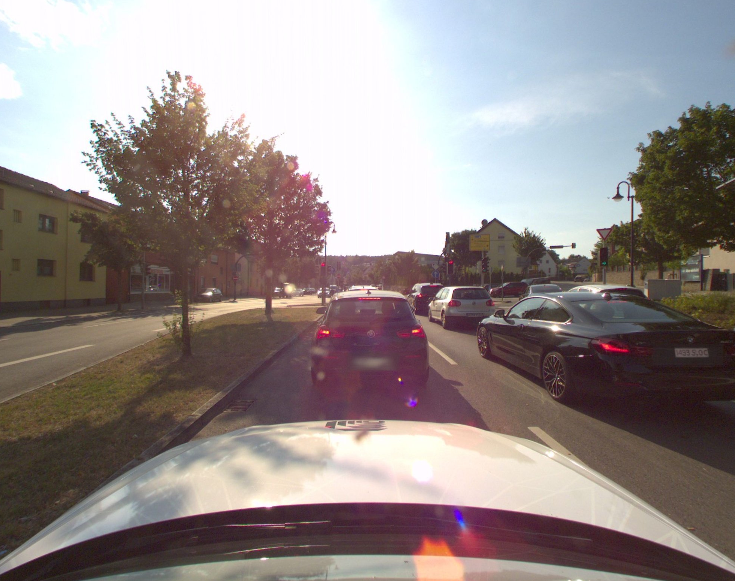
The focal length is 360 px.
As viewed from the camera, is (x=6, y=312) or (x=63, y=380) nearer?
(x=63, y=380)

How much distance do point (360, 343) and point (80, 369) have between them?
552 centimetres

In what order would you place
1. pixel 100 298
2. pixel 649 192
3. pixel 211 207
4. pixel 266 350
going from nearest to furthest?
pixel 211 207 < pixel 266 350 < pixel 649 192 < pixel 100 298

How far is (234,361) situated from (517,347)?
19.3 feet

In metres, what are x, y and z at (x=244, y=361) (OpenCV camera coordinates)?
(-2.32, 1.31, 6.71)

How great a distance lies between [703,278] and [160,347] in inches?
1895

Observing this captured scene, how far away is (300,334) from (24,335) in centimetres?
933

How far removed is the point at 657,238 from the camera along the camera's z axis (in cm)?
1454

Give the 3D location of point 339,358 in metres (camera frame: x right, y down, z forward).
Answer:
(-0.39, 0.91, 4.98)

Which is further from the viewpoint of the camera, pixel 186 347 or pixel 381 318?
pixel 186 347

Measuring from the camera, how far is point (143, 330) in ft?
41.6

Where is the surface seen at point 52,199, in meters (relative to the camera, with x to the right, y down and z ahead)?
(-20.11, -5.70, 22.04)

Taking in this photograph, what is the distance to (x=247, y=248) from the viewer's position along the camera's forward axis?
1571 cm

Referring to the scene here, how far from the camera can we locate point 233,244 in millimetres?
15514

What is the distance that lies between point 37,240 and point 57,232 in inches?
66.2

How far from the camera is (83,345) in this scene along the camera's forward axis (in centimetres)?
937

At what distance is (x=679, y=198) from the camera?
41.9 ft

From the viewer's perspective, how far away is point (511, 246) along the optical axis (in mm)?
68776

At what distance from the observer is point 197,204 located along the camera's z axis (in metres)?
6.19

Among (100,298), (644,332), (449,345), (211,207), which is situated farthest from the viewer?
(100,298)

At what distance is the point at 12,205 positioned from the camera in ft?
63.3

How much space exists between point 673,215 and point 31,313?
3101cm

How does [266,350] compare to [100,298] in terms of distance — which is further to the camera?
[100,298]
